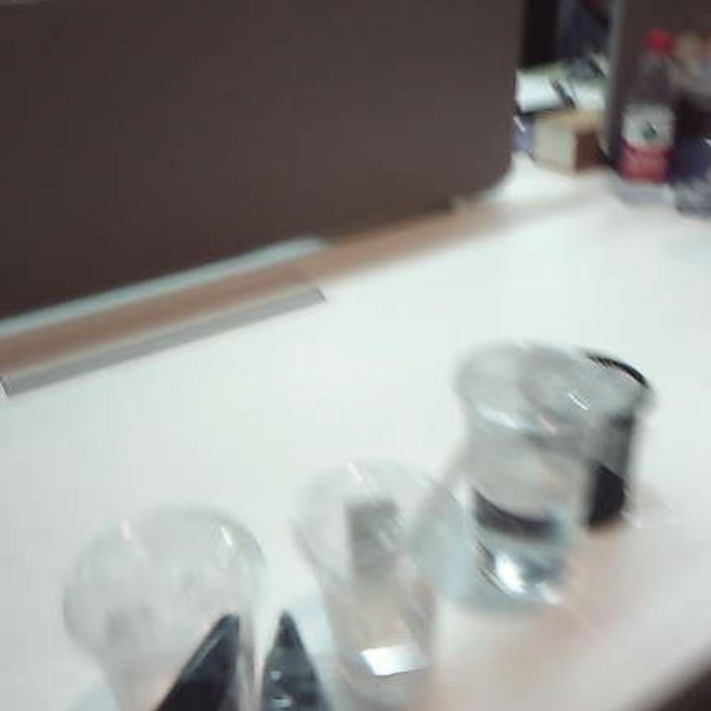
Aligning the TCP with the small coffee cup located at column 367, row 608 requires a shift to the right.
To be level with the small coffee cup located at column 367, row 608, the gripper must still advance 0.214 meters.
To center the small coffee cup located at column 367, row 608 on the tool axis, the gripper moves 0.027 meters right and 0.233 meters down.
